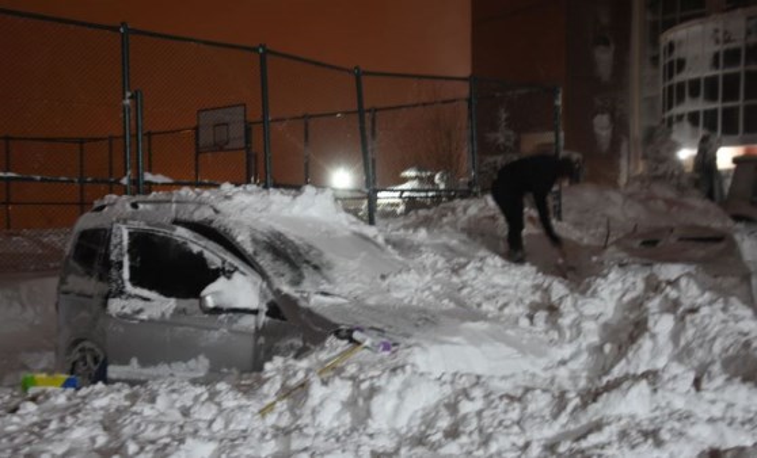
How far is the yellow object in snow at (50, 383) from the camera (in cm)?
480.1
